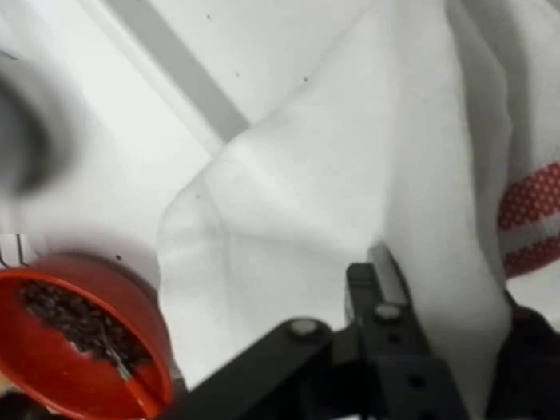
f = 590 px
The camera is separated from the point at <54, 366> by 502 millimeters.
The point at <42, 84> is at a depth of 354 millimeters.
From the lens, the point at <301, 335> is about 116 millimeters away.
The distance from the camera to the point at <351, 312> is 138 millimeters.
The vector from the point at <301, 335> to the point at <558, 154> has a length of 84 millimeters.
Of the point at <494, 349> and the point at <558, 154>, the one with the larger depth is the point at <558, 154>.
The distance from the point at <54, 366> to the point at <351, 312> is 432 millimeters.
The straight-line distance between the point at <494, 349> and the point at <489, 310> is 9 millimeters.
